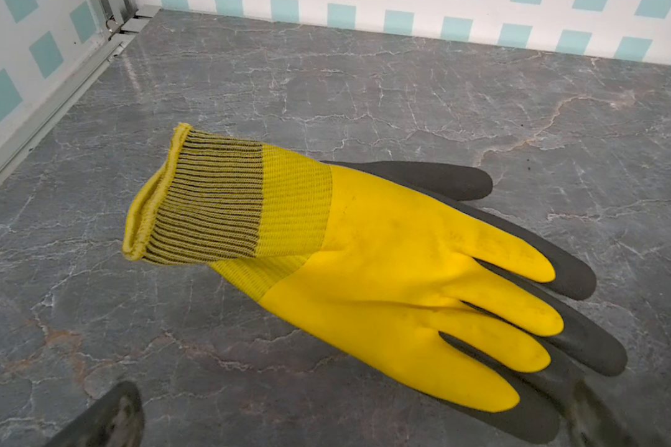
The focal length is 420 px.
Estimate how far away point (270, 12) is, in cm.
43.0
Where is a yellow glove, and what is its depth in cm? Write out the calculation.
Position in the image: (353, 253)
Endpoints: (160, 169), (541, 342)
Span in pixels = √((541 − 160)² + (342 − 169)²) = 418 px
Physical span ≈ 18.7 cm
Distance = focal length × physical span / span in pixels = 420 × 18.7 / 418 = 18.8 cm
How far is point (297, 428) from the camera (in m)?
0.170
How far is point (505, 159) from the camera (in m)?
0.285
